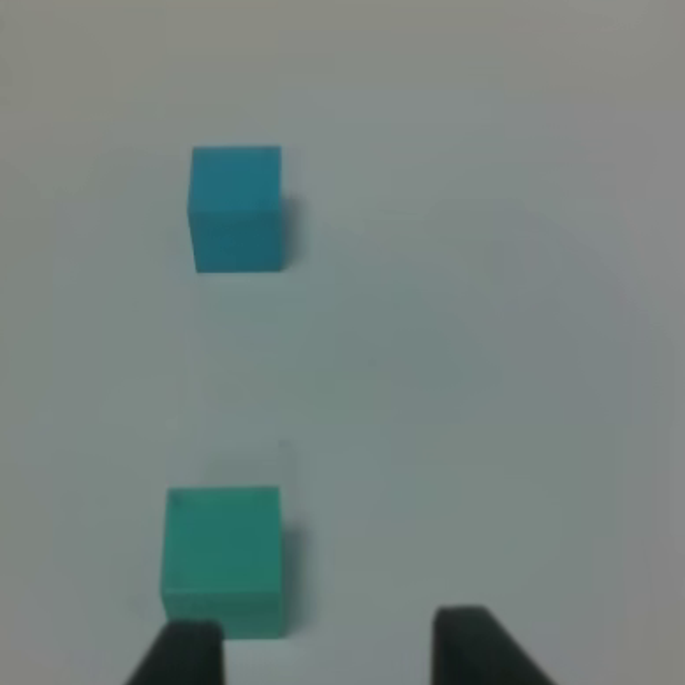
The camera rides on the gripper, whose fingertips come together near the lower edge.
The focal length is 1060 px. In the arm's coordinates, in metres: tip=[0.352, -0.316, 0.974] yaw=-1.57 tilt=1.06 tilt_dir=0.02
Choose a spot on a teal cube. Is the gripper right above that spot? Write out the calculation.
Teal cube: pixel (224, 560)
Spot straight below the gripper: below the image
Error right in the image ≈ -0.026 m
Error up in the image ≈ 0.127 m
Image right, in the arm's axes = (cos(yaw), sin(yaw)) = (cos(-1.57), sin(-1.57)) = (0.001, -1.000)
Image up, in the arm's axes = (-sin(yaw), cos(yaw)) = (1.000, 0.001)
Move = error right × image right + error up × image up = -0.026 × (0.001, -1.000) + 0.127 × (1.000, 0.001) = (0.127, 0.026) m
New position = tip + move = (0.352, -0.316) + (0.127, 0.026) = (0.479, -0.290) m
Length of the move = √(0.127² + 0.026²) = 0.130 m
Lined up (within 0.02 m)? 0.130 ≥ 0.02, so no
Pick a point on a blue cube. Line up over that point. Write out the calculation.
Blue cube: pixel (235, 205)
Spot straight below the gripper: below the image
Error right in the image ≈ -0.025 m
Error up in the image ≈ 0.297 m
Image right, in the arm's axes = (cos(yaw), sin(yaw)) = (cos(-1.57), sin(-1.57)) = (0.001, -1.000)
Image up, in the arm's axes = (-sin(yaw), cos(yaw)) = (1.000, 0.001)
Move = error right × image right + error up × image up = -0.025 × (0.001, -1.000) + 0.297 × (1.000, 0.001) = (0.297, 0.025) m
New position = tip + move = (0.352, -0.316) + (0.297, 0.025) = (0.649, -0.291) m
Length of the move = √(0.297² + 0.025²) = 0.298 m
Lined up to begin with (within 0.02 m)? 0.298 ≥ 0.02, so no
